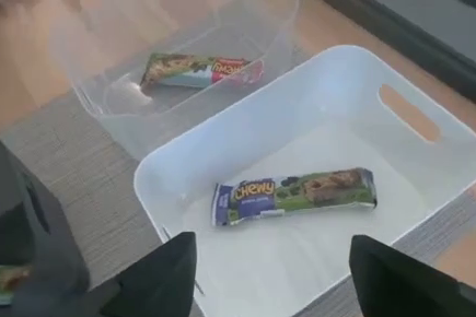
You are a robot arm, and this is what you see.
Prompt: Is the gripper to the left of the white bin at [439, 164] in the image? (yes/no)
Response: Yes.

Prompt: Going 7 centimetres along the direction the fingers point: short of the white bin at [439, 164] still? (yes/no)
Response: Yes.

